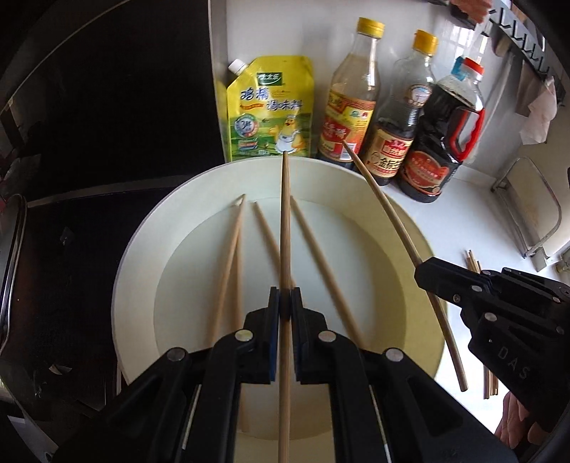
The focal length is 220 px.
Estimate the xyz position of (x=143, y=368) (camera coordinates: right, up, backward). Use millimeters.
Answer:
(-114, -105, -125)

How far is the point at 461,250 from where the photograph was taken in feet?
0.907

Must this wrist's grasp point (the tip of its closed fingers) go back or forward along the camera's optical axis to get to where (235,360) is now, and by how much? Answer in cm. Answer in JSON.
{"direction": "back", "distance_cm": 6.4}

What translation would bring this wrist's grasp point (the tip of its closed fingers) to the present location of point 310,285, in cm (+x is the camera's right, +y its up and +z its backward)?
(2.6, -1.2, -8.1)

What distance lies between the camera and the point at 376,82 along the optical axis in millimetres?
203

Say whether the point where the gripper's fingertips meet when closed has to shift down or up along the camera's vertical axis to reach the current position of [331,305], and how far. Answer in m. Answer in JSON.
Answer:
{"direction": "down", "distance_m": 0.030}

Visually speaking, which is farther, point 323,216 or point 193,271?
point 323,216

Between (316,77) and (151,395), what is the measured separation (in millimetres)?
359

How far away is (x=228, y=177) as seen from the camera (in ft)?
0.732

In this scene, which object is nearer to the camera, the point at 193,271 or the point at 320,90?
the point at 193,271

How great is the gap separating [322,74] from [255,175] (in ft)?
0.613

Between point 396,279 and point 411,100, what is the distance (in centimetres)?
22.3

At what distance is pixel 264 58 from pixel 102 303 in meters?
0.387

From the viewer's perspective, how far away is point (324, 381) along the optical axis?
0.066m

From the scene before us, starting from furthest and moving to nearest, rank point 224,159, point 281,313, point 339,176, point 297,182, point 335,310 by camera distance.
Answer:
point 224,159 → point 297,182 → point 339,176 → point 335,310 → point 281,313

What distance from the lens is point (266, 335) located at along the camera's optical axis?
0.269 feet

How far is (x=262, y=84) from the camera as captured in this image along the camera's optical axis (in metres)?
0.252

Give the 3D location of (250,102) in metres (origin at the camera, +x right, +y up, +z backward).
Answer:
(-0.048, 0.193, -0.264)

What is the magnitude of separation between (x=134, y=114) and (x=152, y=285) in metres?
0.217

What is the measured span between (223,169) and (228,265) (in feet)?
0.323

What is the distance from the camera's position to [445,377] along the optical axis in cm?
17.4

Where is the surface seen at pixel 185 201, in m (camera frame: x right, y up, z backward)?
(-0.102, 0.038, -0.206)

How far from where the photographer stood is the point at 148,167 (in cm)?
27.7

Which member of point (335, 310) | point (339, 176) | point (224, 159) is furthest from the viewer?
point (224, 159)

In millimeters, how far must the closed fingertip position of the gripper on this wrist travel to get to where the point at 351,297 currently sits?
104

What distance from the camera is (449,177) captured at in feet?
0.882

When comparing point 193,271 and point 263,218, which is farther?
point 263,218
